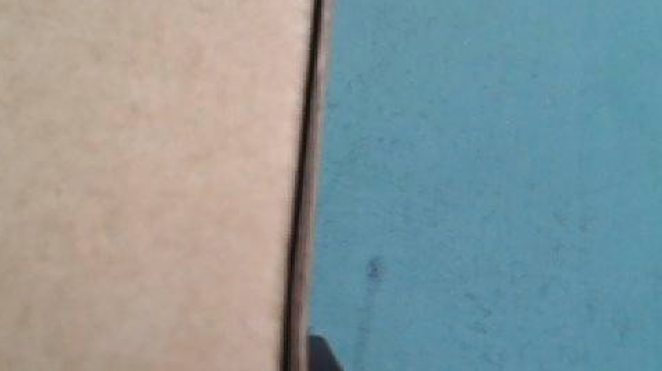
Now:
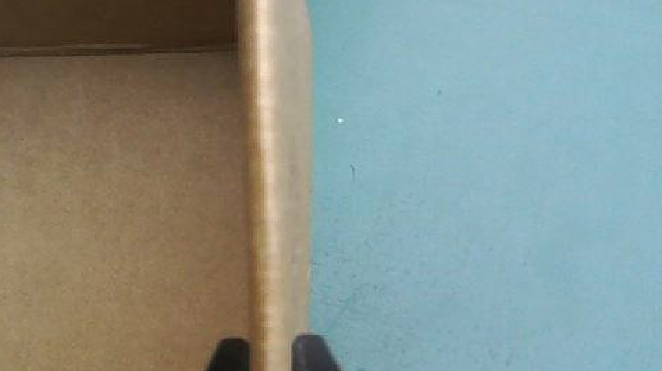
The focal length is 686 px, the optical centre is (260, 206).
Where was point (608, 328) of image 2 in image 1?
out of view
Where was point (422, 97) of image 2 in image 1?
out of view
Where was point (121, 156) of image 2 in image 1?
out of view
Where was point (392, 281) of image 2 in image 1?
[405, 129]
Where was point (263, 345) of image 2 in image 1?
moved
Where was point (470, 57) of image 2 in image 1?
out of view
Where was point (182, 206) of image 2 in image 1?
out of view
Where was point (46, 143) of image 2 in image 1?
out of view
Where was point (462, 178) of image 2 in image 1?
out of view
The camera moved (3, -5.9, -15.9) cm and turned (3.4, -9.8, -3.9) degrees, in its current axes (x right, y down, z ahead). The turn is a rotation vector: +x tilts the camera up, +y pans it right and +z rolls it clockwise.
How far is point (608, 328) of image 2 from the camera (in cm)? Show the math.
Match in image 1: out of view, so can't triangulate
Depth by eye ~ 42.4 cm
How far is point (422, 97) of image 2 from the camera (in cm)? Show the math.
Match in image 1: out of view, so can't triangulate
Depth by eye ~ 50.4 cm
